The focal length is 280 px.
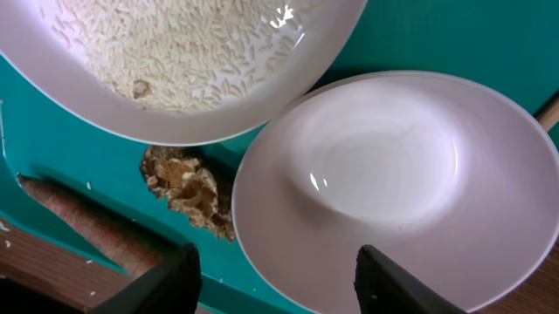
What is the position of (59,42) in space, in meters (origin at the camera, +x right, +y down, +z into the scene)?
(-0.112, -0.059, 0.145)

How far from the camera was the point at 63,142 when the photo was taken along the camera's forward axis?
0.587ft

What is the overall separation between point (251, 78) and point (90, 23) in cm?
8.3

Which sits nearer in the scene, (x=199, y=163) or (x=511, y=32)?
(x=511, y=32)

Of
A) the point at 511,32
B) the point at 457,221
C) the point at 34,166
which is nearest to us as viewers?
the point at 511,32

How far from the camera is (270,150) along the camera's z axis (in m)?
0.137

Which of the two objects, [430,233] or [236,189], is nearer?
[236,189]

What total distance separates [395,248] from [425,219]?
0.023 metres

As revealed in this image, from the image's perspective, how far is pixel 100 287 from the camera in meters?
0.244

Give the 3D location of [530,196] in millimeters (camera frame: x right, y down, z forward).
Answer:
(100, 16, 110)

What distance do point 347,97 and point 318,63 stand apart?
0.025 m

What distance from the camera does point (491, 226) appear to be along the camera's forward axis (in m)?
0.125

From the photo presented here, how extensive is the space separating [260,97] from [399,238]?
107mm

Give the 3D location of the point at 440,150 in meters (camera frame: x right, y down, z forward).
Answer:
(0.080, -0.003, 0.137)

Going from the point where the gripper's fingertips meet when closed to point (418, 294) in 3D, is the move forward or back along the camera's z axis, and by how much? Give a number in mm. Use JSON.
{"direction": "back", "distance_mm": 34}

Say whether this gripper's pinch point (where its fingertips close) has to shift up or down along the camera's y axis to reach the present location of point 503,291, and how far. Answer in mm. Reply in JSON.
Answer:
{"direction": "down", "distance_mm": 21}

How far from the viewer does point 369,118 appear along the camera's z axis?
5.38 inches

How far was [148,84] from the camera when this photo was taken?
14.6 cm

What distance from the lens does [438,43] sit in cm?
12.0

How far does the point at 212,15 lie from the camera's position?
0.404ft

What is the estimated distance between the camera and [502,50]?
0.384 feet

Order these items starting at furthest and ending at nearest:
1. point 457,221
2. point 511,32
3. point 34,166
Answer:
point 34,166 → point 457,221 → point 511,32

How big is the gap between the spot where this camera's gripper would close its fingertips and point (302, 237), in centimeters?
6.2

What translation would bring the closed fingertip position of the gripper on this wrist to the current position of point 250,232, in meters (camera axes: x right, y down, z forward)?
(-0.012, 0.001, 0.037)

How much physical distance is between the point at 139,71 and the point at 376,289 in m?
0.141
